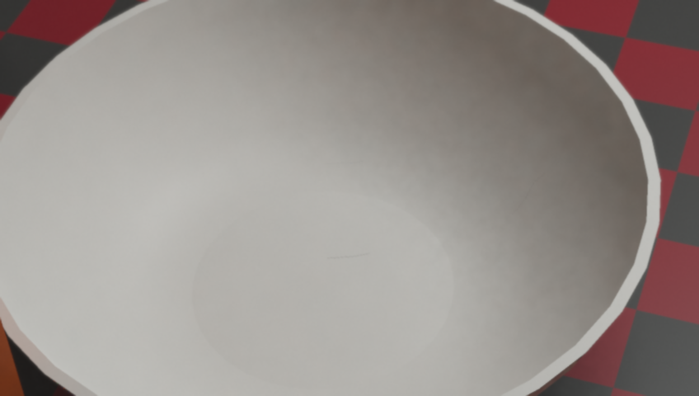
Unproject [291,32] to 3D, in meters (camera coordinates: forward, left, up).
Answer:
(0.467, 0.017, 0.048)

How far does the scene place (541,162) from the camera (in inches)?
17.31

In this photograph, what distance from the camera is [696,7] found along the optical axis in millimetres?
515

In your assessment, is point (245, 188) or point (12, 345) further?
point (245, 188)

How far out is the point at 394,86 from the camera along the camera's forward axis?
1.527ft

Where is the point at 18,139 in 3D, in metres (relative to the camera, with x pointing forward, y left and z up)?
(0.422, 0.088, 0.015)

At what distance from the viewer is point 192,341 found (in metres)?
0.421

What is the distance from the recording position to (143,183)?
1.476 feet

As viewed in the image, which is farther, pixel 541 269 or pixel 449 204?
pixel 449 204

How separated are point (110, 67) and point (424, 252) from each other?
10.2cm

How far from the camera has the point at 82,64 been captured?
0.442 metres

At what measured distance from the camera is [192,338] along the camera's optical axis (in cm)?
42.1

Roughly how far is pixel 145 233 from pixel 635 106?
5.43 inches

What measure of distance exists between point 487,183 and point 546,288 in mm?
45

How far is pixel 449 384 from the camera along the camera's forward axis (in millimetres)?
404

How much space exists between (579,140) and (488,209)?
33 millimetres
